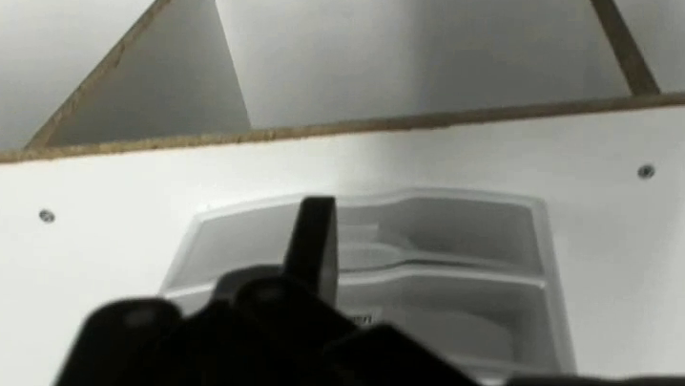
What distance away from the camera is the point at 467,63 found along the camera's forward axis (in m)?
0.59

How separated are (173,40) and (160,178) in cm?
19.9

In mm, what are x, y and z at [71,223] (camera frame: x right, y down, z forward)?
(-138, 15, 372)

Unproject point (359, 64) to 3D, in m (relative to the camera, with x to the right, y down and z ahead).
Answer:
(0.015, -0.112, 0.609)

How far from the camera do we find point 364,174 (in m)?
0.34

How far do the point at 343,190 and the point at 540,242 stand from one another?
9.8cm

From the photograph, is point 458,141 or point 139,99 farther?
point 139,99

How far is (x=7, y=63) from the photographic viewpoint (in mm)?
653

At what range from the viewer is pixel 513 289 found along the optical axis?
28.2 centimetres

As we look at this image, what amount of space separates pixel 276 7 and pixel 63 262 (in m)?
0.29

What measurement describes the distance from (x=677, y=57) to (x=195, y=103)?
405mm

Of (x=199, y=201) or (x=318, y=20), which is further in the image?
(x=318, y=20)

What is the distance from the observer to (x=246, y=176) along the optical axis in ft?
1.13

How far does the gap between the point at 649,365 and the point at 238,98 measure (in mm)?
407

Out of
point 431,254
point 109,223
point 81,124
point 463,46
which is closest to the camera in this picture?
point 431,254

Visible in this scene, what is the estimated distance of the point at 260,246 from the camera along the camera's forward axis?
32.3cm

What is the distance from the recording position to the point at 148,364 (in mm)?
98

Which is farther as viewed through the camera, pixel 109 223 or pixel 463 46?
pixel 463 46

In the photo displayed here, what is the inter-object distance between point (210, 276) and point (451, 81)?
0.35 m

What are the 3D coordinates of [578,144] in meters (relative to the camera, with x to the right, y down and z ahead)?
(0.107, -0.022, 0.308)

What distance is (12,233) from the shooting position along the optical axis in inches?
15.03

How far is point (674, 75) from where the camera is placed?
1.931 feet

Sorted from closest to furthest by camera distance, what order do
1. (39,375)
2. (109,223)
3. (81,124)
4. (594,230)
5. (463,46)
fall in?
(594,230), (109,223), (81,124), (39,375), (463,46)
